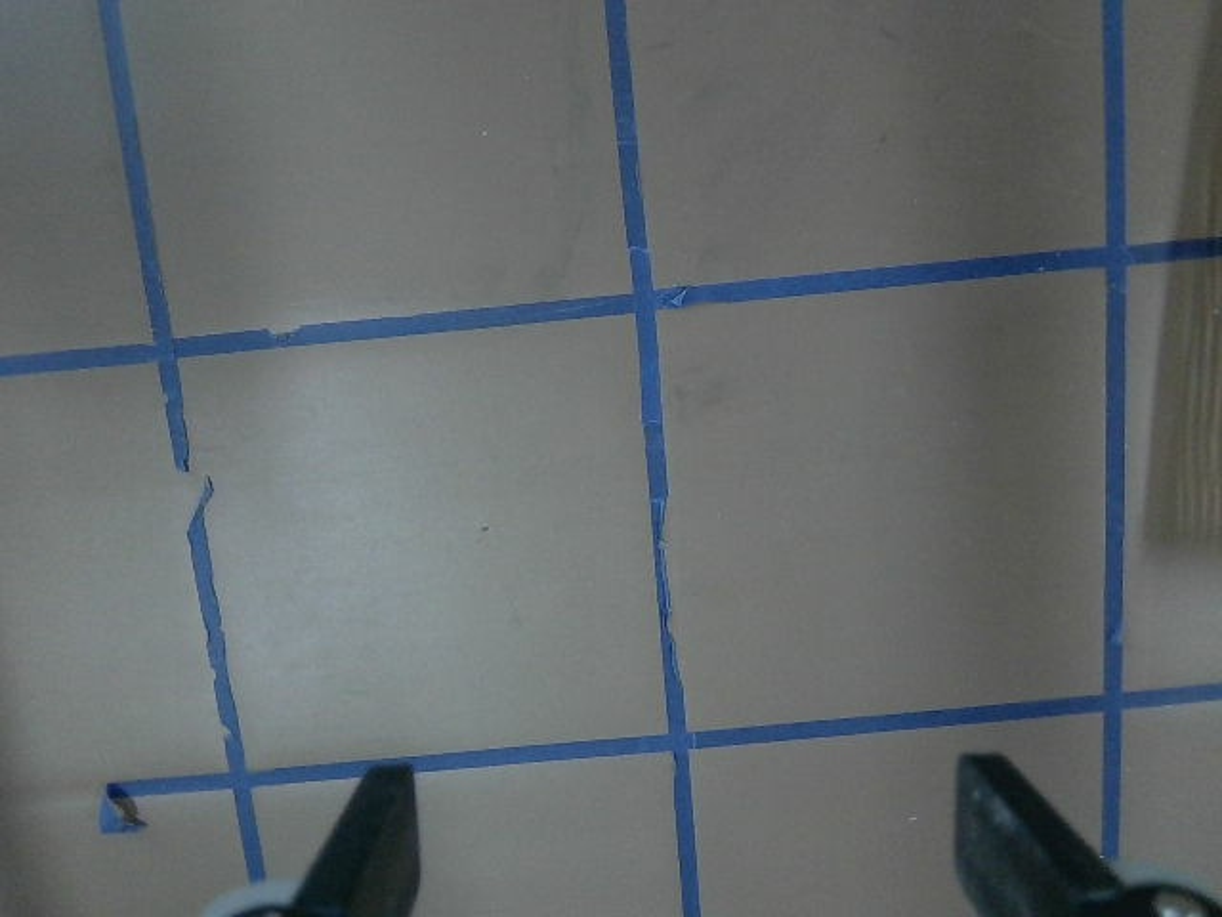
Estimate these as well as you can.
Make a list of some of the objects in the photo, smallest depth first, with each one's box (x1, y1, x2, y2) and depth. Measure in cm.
blue tape: [1128, 237, 1222, 264]; 44.1 cm
blue tape: [659, 248, 1107, 309]; 44.1 cm
blue tape: [603, 0, 701, 917]; 44.4 cm
blue tape: [176, 294, 634, 359]; 44.5 cm
blue tape: [0, 344, 158, 378]; 44.7 cm
blue tape: [1123, 682, 1222, 709]; 48.4 cm
blue tape: [1102, 0, 1130, 860]; 48.7 cm
blue tape: [107, 772, 235, 799]; 49.1 cm

